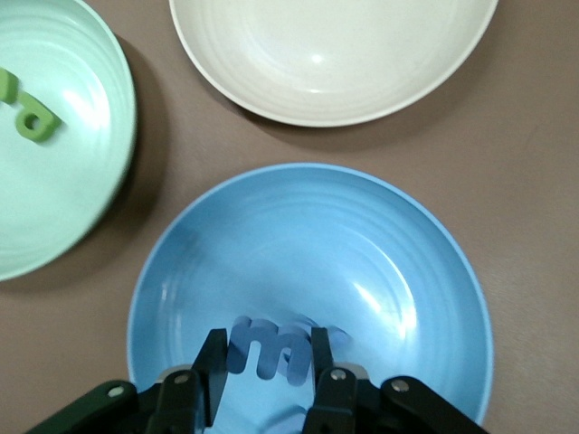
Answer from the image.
Can you tell how far the blue letter near (272, 347) is from the camera? (in m) Tell me briefly.
Roughly 0.15 metres from the viewpoint.
Please report the distance between the lens and the spot at pixel (396, 62). (in m) Answer in a sentence.
It's roughly 0.22 metres from the lens.
If you stretched a string from the spot at pixel (115, 222) straight to the blue letter near (272, 347), how long would it be? (in m) Tell me briefly.
Estimated: 0.15 metres.
Report the depth value at the spot at pixel (24, 325). (in m) Tell me briefly.
Around 0.23 metres.
In this photo, does the spot at pixel (115, 222) lie less than 0.1 metres from the point the shot was taken from? Write 1 for yes and 0 for no.
0
I need to know which is nearer the camera, the spot at pixel (61, 101) or the spot at pixel (419, 80). Answer in a sentence.
It's the spot at pixel (419, 80).
Determine the distance from the spot at pixel (419, 80) to the spot at pixel (306, 101). (in m) Answer in a sentence.
The distance is about 0.07 metres.
